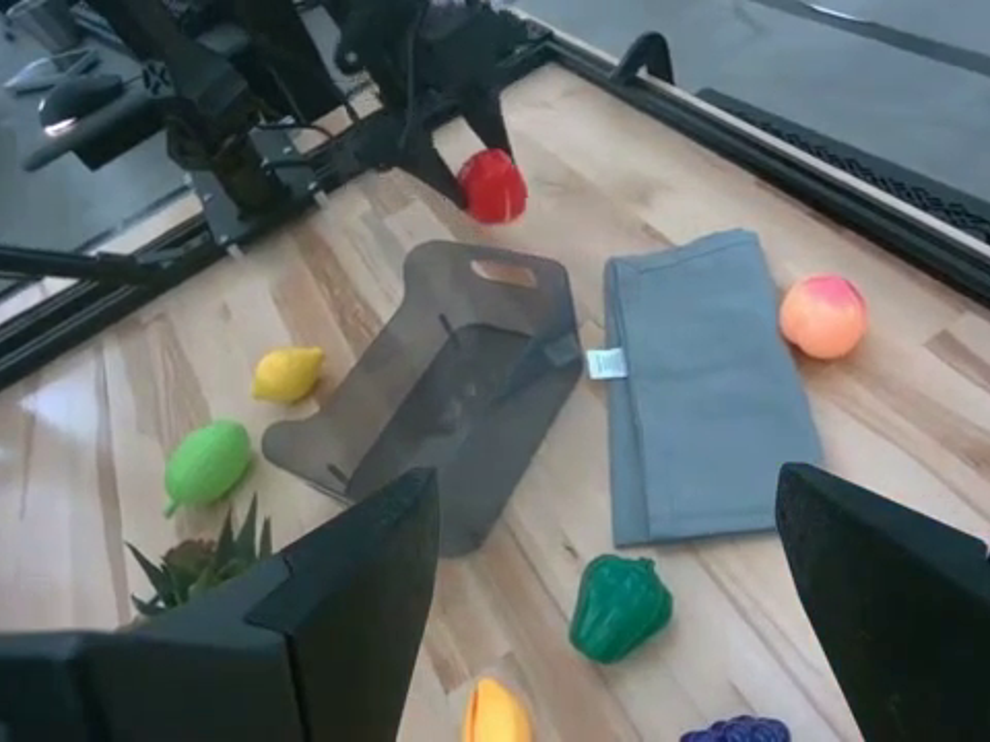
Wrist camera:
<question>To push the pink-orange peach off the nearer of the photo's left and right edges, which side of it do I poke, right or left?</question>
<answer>left</answer>
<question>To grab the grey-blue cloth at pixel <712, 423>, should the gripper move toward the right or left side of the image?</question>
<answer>right</answer>
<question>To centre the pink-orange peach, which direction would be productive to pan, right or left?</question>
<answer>right</answer>
